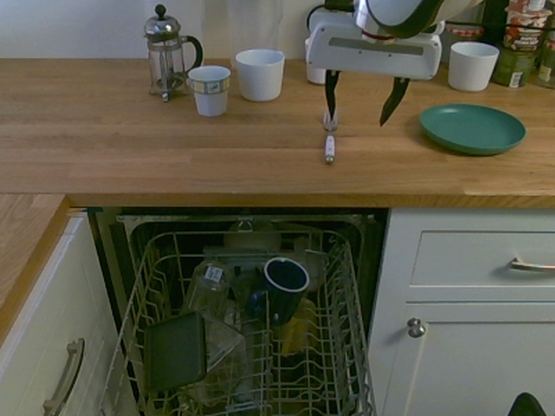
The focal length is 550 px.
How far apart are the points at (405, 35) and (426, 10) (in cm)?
4.2
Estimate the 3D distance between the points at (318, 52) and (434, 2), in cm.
25.0
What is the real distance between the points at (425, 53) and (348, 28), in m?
0.121
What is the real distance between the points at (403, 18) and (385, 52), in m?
0.196
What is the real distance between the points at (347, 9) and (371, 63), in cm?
8.7
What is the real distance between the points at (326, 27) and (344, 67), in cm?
7.0
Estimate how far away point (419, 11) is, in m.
0.612
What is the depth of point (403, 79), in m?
0.856
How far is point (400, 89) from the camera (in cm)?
86.9
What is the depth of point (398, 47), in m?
0.813
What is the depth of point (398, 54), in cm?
81.8
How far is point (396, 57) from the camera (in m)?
0.822
